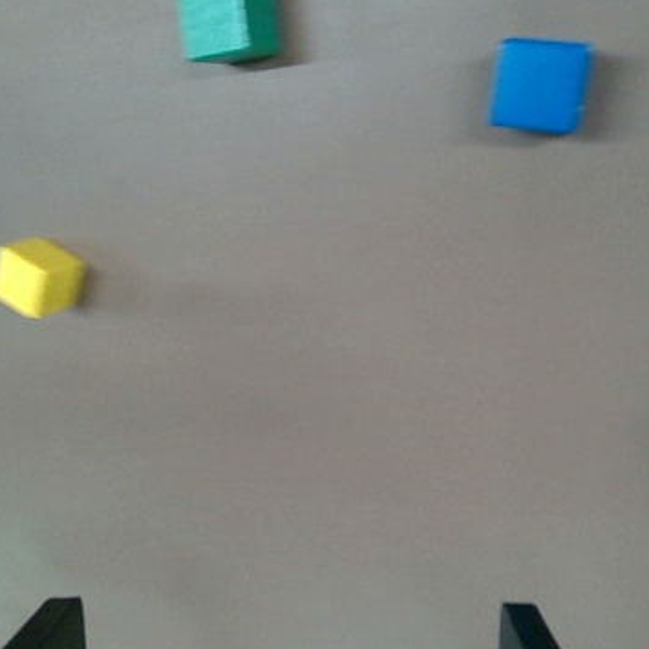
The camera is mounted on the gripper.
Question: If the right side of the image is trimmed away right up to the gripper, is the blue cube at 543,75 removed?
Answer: yes

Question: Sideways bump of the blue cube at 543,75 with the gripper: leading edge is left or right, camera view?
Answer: right

